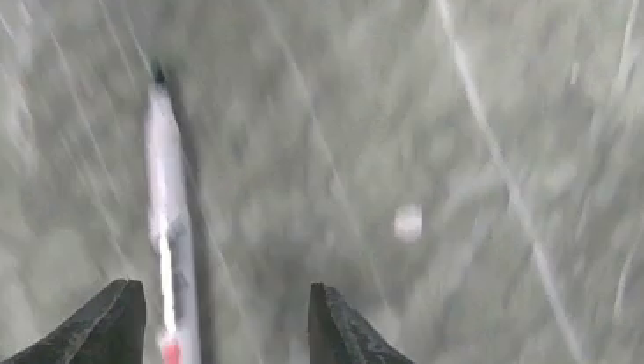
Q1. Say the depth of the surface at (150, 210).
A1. ~190mm

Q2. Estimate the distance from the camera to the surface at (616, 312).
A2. ~198mm

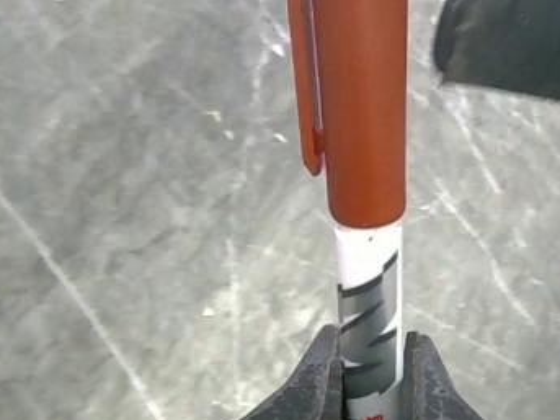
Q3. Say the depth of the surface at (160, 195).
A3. ~402mm

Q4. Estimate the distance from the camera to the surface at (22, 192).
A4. ~382mm

